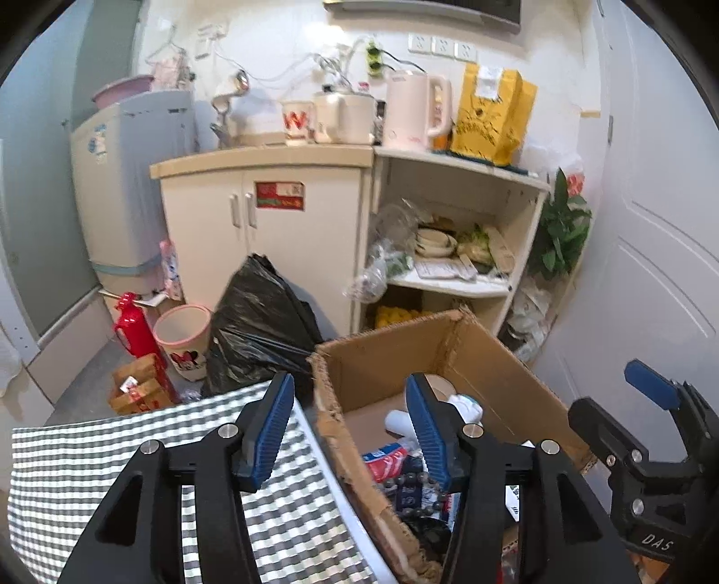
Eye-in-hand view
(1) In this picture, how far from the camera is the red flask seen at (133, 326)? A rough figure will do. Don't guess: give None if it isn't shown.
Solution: 804 mm.
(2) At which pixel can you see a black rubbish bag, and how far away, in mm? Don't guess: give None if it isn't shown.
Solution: (261, 324), 762 mm
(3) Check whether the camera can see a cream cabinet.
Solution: Yes.
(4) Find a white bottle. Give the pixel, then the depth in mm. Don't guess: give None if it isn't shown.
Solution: (398, 420), 346 mm
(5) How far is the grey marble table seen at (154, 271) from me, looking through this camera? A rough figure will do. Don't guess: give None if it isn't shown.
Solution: None
